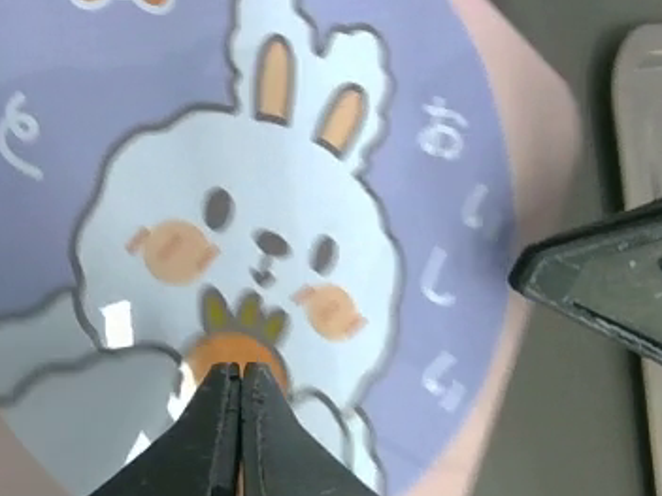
(1) What's the z-distance of the surface at (108, 19) from the camera (millimeters)?
Solution: 150 mm
(2) The surface at (187, 142): more than 400 mm from the lens or not? True or false?
Solution: false
(3) Which lies at a shorter distance from the camera: the surface at (476, 291) or the surface at (530, 332)?
Solution: the surface at (476, 291)
(4) Work out how far the surface at (444, 25) is from the camera's viewpoint. I need it in millimeters.
Solution: 214 mm
(5) From the camera, how far is the surface at (400, 215) (millimeters)?
Solution: 203 mm
